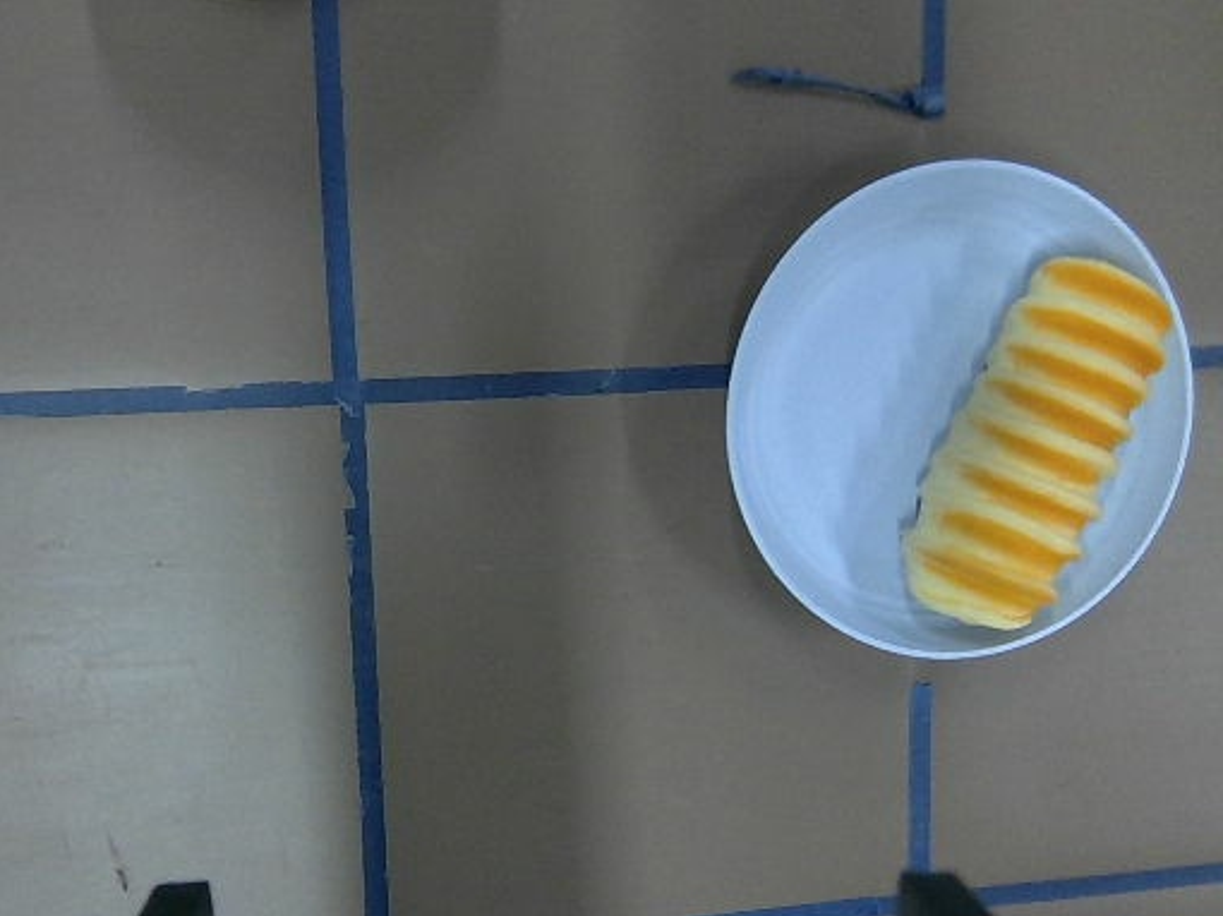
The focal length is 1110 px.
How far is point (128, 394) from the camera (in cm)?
43.4
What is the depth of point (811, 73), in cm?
45.0
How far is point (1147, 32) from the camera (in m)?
0.47
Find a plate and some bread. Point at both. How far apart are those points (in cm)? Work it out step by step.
Plate: pixel (838, 401), depth ≈ 46.6 cm
Bread: pixel (1032, 473), depth ≈ 43.6 cm
Difference in the image plane ≈ 7.3 cm
Depth difference = 46.6 − 43.6 = 3.0 cm
Total distance = √(difference in the image plane² + depth difference²) = √(7.3² + 3.0²) = 7.9 cm
